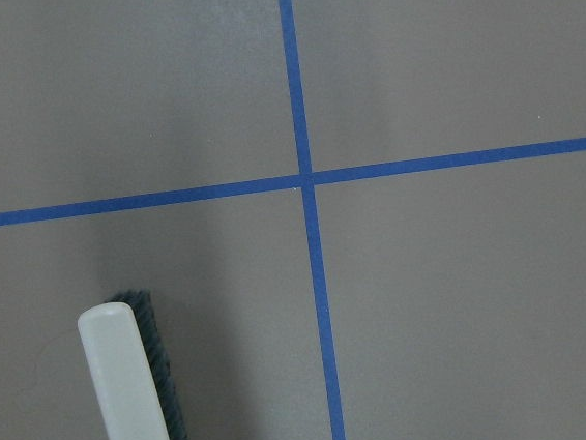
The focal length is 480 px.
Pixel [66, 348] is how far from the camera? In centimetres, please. 37.2 centimetres
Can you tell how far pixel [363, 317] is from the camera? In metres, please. 0.372 metres
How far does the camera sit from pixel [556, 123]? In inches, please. 14.6 inches
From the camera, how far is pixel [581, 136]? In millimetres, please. 372 millimetres
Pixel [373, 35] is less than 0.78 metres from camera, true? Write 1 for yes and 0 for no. 1
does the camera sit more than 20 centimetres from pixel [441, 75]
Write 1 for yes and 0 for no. 1
